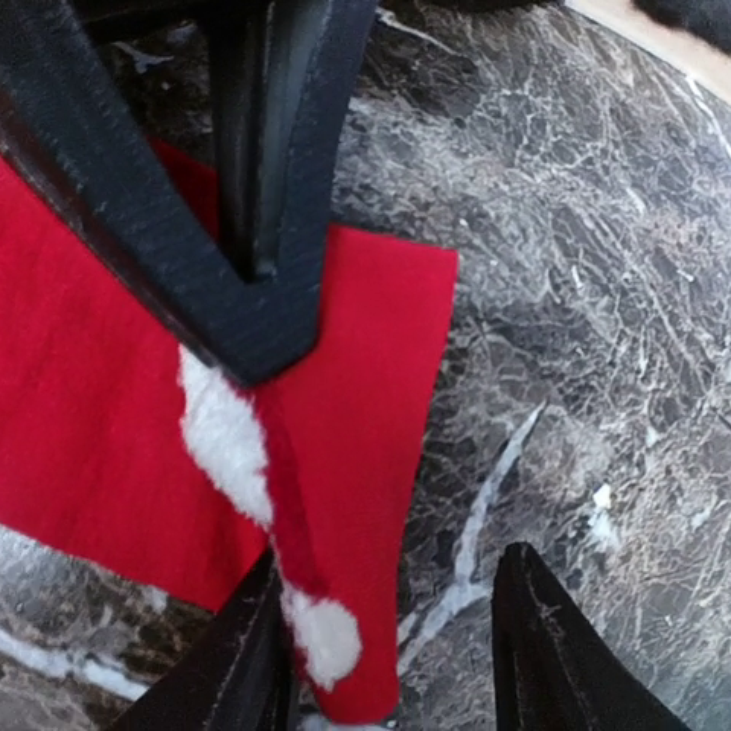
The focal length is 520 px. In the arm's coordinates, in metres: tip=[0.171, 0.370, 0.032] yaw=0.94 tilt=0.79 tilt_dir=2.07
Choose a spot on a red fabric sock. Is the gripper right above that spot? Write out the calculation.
Red fabric sock: pixel (72, 422)
Where the gripper would land: (371, 537)
Error right in the picture ≈ -0.054 m
Error up in the picture ≈ 0.020 m
Picture right, in the arm's axes = (cos(yaw), sin(yaw)) = (cos(0.94), sin(0.94)) = (0.590, 0.808)
Picture up, in the arm's axes = (-sin(yaw), cos(yaw)) = (-0.808, 0.590)
Move = error right × picture right + error up × picture up = -0.054 × (0.590, 0.808) + 0.020 × (-0.808, 0.590) = (-0.048, -0.032) m
Target = tip + move = (0.171, 0.370) + (-0.048, -0.032) = (0.123, 0.338) m
Length of the move = √((-0.048)² + (-0.032)²) = 0.058 m
Lined up (within 0.02 m)? 0.058 ≥ 0.02, so no
